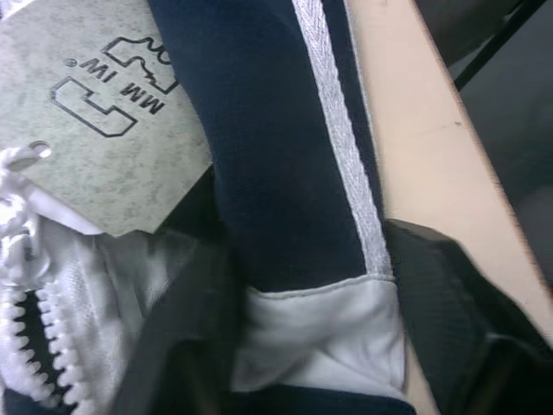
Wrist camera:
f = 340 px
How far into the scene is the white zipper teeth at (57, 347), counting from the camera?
2.8 inches.
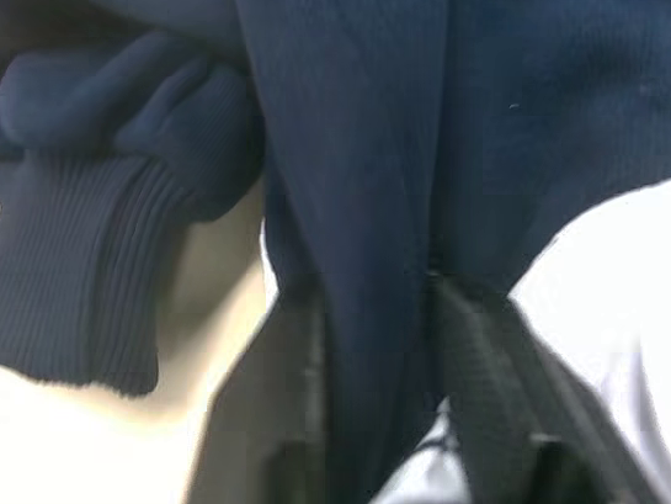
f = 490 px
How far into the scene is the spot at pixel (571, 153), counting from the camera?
3.6 inches.
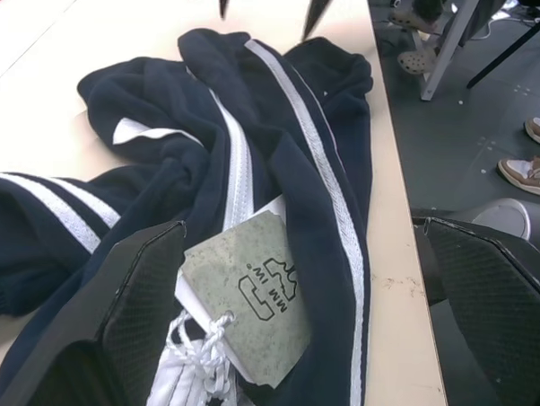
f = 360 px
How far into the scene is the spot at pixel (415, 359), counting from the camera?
7.9 inches.
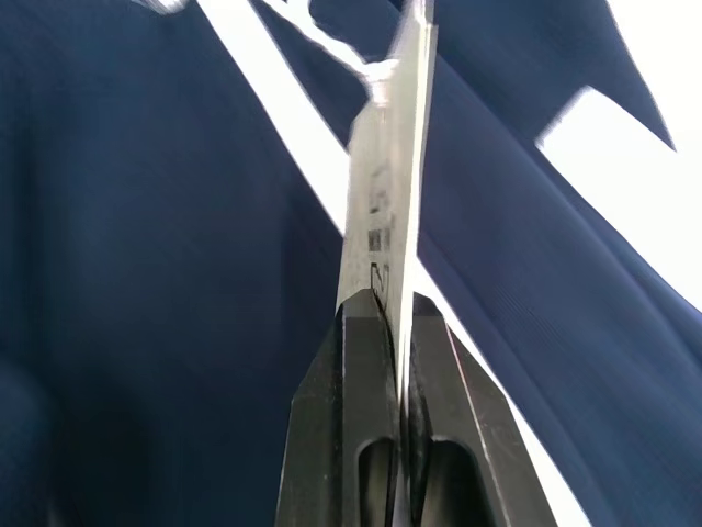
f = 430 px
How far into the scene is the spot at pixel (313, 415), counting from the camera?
2.4 inches.
